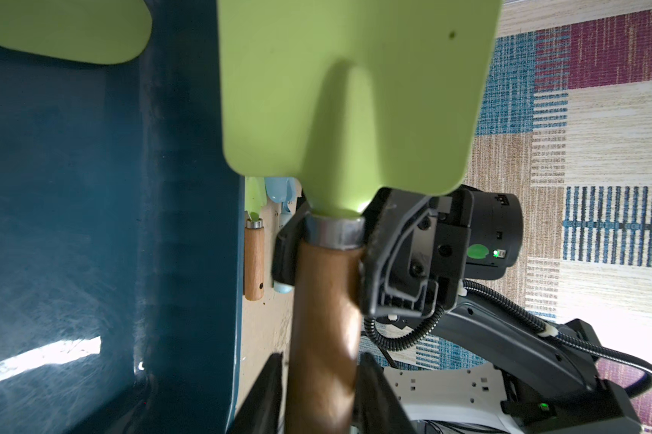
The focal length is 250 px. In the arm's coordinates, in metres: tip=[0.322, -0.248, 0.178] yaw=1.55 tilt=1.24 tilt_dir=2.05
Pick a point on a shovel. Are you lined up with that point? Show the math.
Shovel: pixel (348, 77)
Going straight down, the gripper lands at: (80, 290)
Offset right in the image ≈ -0.032 m (measured parallel to the ground, though from here the point appears right of the landing spot)
Offset up in the image ≈ 0.077 m
Image right, in the arm's axes = (cos(yaw), sin(yaw)) = (cos(1.55), sin(1.55)) = (0.021, 1.000)
Image up, in the arm's axes = (-sin(yaw), cos(yaw)) = (-1.000, 0.021)
Move = offset right × image right + offset up × image up = -0.032 × (0.021, 1.000) + 0.077 × (-1.000, 0.021) = (-0.078, -0.030) m
Goal = tip + move = (0.322, -0.248) + (-0.078, -0.030) = (0.244, -0.278) m
Length of the move = √((-0.078)² + (-0.030)²) = 0.084 m
Lined up (within 0.02 m)? 0.084 ≥ 0.02, so no
